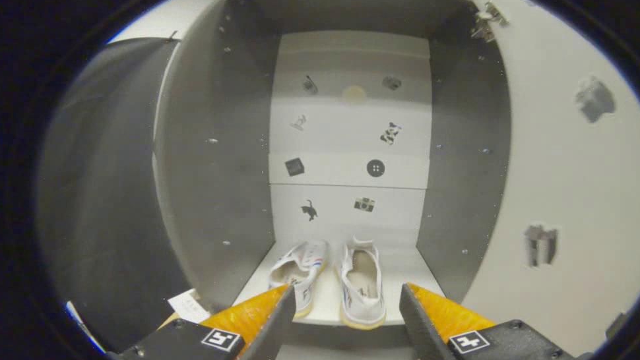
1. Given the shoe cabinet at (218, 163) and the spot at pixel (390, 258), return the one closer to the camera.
Checking the shoe cabinet at (218, 163) against the spot at pixel (390, 258), the one with less depth is the shoe cabinet at (218, 163).
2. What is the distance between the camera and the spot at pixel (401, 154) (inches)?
The camera sees the spot at pixel (401, 154) at a depth of 16.9 in.
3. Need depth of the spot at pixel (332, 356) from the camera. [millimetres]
Relative to the camera, the spot at pixel (332, 356) sits at a depth of 289 mm.
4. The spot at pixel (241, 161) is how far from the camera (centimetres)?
From the viewpoint of this photo, the spot at pixel (241, 161) is 34.5 cm away.
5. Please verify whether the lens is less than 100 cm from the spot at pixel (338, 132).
Yes.
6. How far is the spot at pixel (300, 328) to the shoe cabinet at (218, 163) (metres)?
Measured in 3D, the distance from the spot at pixel (300, 328) to the shoe cabinet at (218, 163) is 0.445 m.
